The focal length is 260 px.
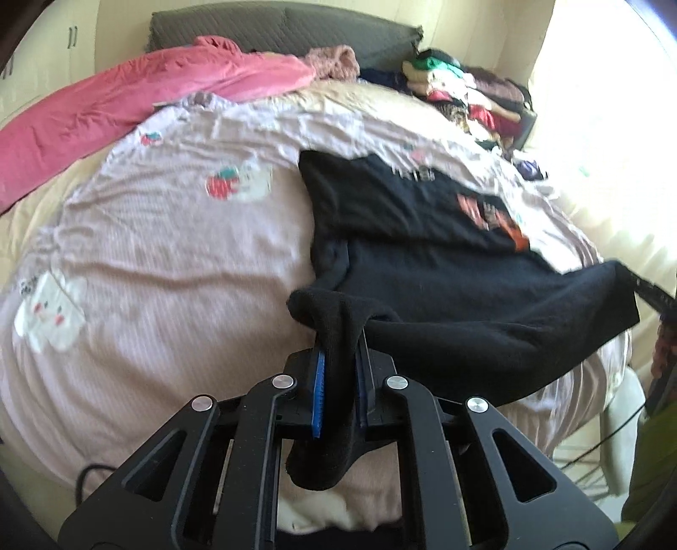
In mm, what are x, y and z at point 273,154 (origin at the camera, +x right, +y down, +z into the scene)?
(-100, -180, 371)

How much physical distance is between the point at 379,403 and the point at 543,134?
2.171 meters

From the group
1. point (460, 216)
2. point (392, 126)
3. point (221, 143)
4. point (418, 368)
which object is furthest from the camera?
point (392, 126)

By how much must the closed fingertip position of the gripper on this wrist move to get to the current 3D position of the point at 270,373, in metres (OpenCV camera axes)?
(-0.048, 0.039, 0.039)

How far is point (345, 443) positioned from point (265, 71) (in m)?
1.055

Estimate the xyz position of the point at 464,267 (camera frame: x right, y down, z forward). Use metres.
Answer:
(0.150, -0.002, 0.283)

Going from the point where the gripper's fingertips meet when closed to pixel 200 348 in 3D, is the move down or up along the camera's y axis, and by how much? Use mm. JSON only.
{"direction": "down", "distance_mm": 23}

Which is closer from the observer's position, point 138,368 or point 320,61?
point 138,368

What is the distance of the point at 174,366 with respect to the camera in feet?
0.488

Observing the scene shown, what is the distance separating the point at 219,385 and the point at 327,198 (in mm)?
229

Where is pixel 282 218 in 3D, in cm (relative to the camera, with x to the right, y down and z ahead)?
(-6.3, -5.7, 28.5)

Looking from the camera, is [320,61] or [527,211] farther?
[320,61]

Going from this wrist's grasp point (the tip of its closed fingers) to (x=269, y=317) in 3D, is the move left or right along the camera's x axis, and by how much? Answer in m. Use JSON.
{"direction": "left", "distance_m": 0.053}

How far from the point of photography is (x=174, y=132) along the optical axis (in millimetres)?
432

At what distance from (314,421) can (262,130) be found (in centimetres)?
49.0

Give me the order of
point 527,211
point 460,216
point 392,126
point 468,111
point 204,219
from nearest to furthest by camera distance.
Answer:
point 204,219 → point 460,216 → point 527,211 → point 392,126 → point 468,111

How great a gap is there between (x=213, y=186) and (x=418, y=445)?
34.7cm

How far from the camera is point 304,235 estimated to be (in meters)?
0.274

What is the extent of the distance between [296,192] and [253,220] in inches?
3.27

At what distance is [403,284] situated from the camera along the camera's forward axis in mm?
232

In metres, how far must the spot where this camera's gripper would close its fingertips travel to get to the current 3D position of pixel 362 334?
0.027

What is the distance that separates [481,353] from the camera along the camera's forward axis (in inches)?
5.04

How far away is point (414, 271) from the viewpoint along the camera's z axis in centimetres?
25.3

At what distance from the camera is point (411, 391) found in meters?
0.071

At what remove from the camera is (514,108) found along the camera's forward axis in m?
1.352

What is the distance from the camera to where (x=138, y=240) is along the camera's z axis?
0.223 meters

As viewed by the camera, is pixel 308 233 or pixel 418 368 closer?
pixel 418 368
